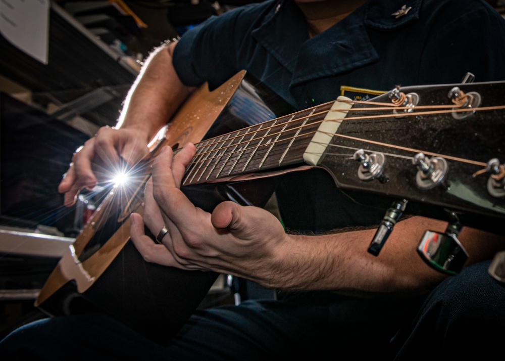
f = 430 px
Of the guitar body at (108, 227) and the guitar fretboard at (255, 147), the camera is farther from the guitar body.
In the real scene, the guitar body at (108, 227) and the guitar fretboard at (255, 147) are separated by 26.7 cm, point to point.
